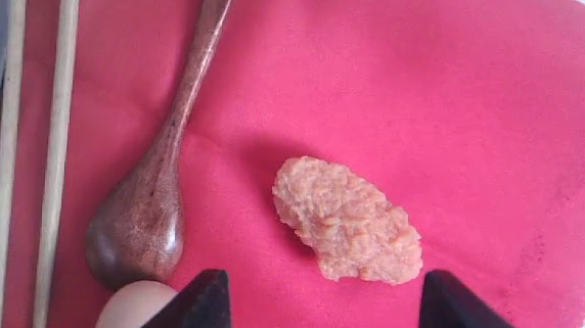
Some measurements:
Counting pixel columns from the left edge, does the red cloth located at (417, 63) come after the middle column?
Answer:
Yes.
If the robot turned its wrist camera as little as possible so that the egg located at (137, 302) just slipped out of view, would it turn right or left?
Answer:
Right.
